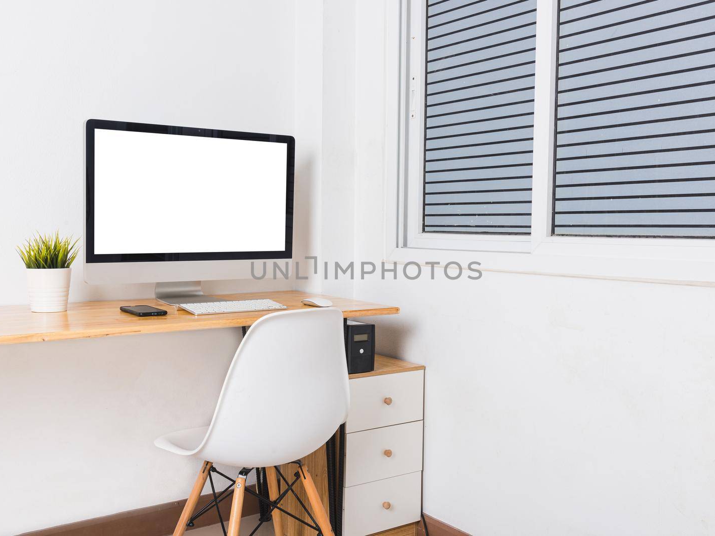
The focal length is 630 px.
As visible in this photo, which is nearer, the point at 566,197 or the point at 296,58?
the point at 566,197

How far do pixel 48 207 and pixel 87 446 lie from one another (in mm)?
769

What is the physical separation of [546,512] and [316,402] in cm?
76

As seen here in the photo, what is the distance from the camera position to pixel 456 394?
6.64 feet

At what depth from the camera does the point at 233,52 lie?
91.1 inches

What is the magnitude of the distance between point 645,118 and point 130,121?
1561 millimetres

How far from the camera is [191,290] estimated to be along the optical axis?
2.05 meters

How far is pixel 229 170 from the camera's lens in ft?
6.50

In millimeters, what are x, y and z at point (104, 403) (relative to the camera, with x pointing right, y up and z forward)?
(-821, -440, 2054)

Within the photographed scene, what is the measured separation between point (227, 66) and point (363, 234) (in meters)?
0.79

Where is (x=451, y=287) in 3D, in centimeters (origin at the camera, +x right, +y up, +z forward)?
(30, -6, 205)

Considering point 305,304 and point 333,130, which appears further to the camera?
point 333,130

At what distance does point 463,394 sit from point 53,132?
1.52 m

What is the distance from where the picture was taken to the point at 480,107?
81.3 inches

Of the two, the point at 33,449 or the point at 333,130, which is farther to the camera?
the point at 333,130

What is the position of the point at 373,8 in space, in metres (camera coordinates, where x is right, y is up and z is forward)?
(0.06, 0.97, 2.35)

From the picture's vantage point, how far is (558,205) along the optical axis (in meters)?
1.80

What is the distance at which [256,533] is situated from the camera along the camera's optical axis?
2237 millimetres

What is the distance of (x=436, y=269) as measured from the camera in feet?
6.91

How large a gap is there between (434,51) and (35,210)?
1427 millimetres

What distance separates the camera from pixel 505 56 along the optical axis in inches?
77.8
